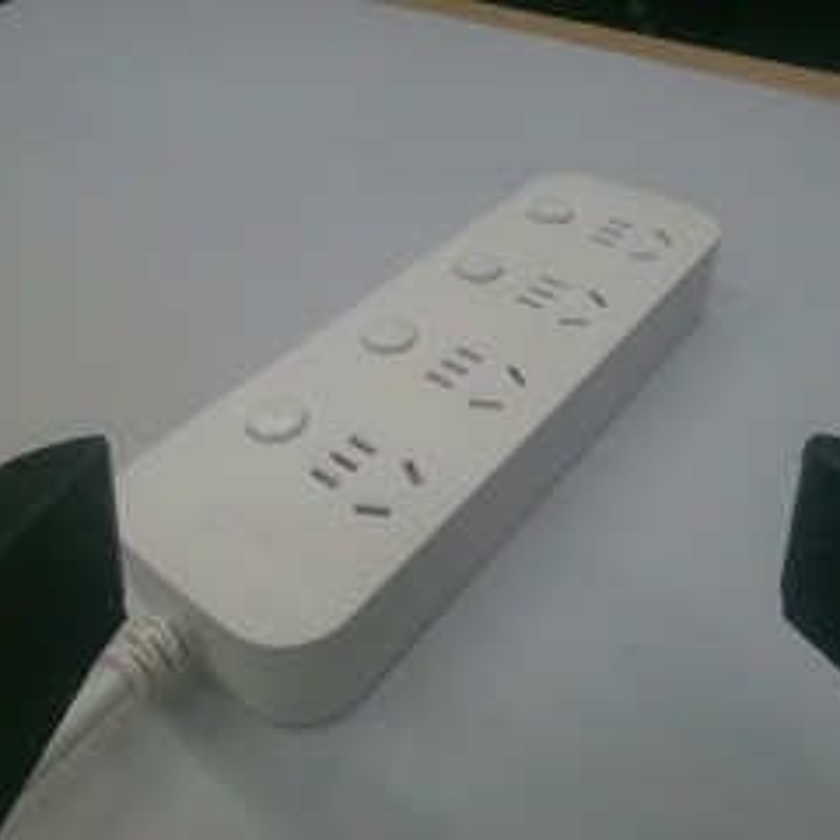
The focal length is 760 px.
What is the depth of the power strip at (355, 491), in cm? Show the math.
Real span ≈ 7.3 cm
Endpoints: (240, 387), (461, 586)
Span in the image = √((461 - 240)² + (586 - 387)²) = 297 px
Distance from the camera = focal length · real span / span in the image = 760 · 7.3 / 297 = 18.7 cm
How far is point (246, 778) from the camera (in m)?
0.153
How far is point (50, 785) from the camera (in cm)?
15.3
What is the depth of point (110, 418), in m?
0.234
